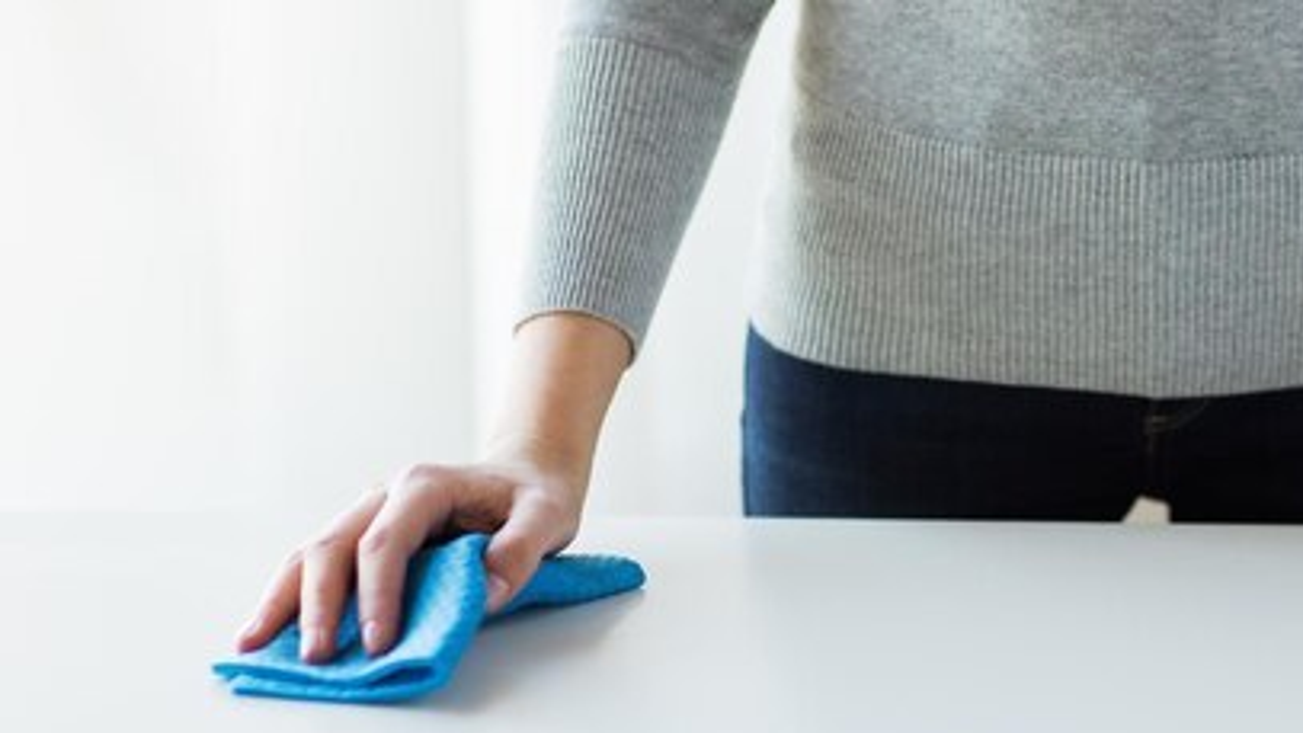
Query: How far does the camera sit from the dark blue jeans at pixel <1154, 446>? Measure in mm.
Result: 1632 mm.
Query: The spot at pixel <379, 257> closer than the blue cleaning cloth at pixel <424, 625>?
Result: No.
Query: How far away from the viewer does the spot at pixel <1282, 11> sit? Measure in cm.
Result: 155.8 cm.
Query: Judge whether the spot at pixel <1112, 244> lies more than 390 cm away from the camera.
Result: No.
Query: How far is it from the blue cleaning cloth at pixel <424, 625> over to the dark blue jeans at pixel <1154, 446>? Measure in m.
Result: 0.456 m.
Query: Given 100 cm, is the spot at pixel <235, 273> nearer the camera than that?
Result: No.
